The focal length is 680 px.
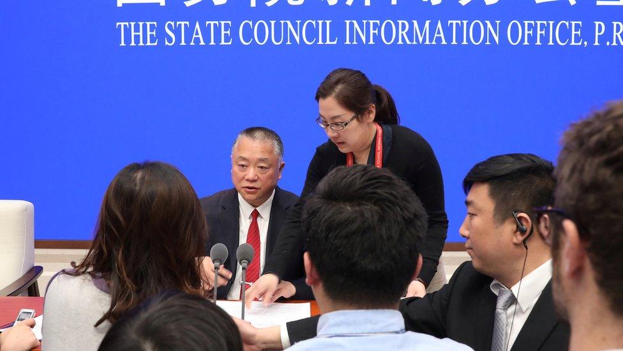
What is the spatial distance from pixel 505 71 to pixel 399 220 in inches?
128

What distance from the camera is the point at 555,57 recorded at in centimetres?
430

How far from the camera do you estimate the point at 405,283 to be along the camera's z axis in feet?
4.37

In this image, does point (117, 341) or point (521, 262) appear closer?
point (117, 341)

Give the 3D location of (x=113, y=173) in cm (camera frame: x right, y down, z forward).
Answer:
(-132, -1, 454)

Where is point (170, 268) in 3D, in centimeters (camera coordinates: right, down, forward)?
(-36, 24, 174)

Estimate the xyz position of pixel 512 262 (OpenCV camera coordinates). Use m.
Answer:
(0.53, 0.23, 1.81)

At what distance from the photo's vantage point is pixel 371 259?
130 centimetres

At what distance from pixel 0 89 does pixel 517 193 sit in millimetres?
3877

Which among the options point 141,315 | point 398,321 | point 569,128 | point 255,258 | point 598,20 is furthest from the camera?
point 598,20

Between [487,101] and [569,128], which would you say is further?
[487,101]

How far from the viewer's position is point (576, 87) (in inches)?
170

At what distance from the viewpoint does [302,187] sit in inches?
176

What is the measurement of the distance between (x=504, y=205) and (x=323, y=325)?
77 cm

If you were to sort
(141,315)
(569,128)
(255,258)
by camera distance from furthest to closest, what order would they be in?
1. (255,258)
2. (141,315)
3. (569,128)

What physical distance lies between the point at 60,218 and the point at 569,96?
136 inches

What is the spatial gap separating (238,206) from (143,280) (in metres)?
1.43

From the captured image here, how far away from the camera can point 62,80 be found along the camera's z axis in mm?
4512

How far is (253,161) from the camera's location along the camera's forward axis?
312 cm

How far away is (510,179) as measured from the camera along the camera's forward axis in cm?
180

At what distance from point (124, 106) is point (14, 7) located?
992mm

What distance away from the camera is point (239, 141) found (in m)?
3.19

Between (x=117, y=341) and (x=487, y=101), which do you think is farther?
(x=487, y=101)
